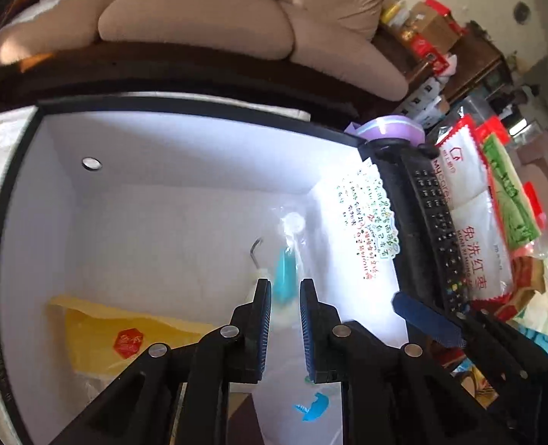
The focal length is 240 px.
between the black-rimmed box seen at (x=210, y=104) and the sticker sheet seen at (x=366, y=224) which is further from camera
sticker sheet

What's farther from the viewpoint: pixel (x=295, y=370) or the yellow packet seen at (x=107, y=331)?
pixel (x=295, y=370)

distance camera pixel (x=472, y=299)
I need it in mm.
176

How far does the yellow packet seen at (x=107, y=331) sit from pixel (x=295, y=370)? I need it in mm.
178

what is distance of pixel (x=284, y=278) to the camera
I need it in mm.
233

Range to pixel (x=98, y=279)? I need it in mm.
163

What is the distance between the camera and pixel (x=125, y=207)? I need it in mm.
197

